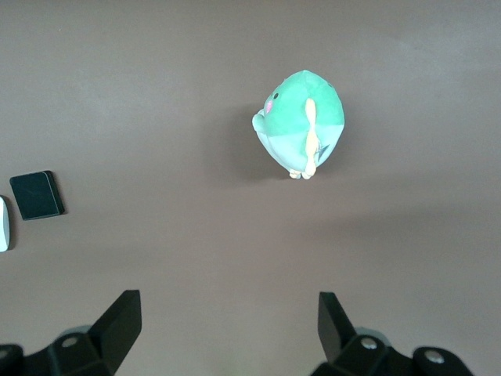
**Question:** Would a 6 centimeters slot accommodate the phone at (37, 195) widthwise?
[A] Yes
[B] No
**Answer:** B

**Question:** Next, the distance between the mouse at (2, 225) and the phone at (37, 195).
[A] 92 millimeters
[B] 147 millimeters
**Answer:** A

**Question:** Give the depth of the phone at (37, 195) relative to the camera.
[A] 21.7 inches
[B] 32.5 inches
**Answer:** A

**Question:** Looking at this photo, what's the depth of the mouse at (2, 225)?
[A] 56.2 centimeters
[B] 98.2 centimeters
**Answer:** A

